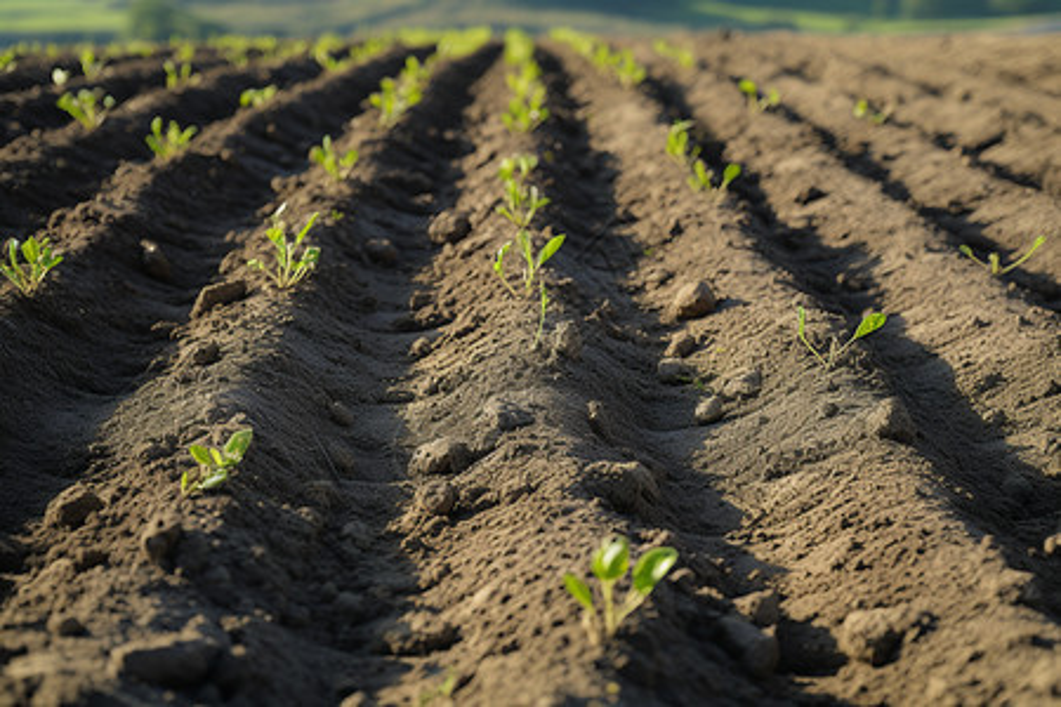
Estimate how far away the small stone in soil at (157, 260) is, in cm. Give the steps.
Edge pixels: (141, 240), (167, 280)
Real size ≈ 22.6 cm
Apparent size = sqrt((167 - 141)^2 + (280 - 240)^2) = 48 px
Focal length ≈ 900 px
Distance = focal length * real size / apparent size = 900 * 22.6 / 48 = 423.8 cm
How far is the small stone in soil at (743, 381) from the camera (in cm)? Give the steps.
Edge pixels: (721, 387), (761, 387)
Real size ≈ 14.2 cm
Apparent size = 761 - 721 = 40 px
Distance = focal length * real size / apparent size = 900 * 14.2 / 40 = 319.5 cm
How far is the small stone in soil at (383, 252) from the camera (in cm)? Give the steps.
Edge pixels: (365, 252), (397, 252)
Real size ≈ 16.4 cm
Apparent size = 397 - 365 = 32 px
Distance = focal length * real size / apparent size = 900 * 16.4 / 32 = 461.2 cm
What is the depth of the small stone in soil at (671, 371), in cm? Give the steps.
Edge pixels: (656, 371), (688, 371)
Real size ≈ 12.1 cm
Apparent size = 688 - 656 = 32 px
Distance = focal length * real size / apparent size = 900 * 12.1 / 32 = 340.3 cm
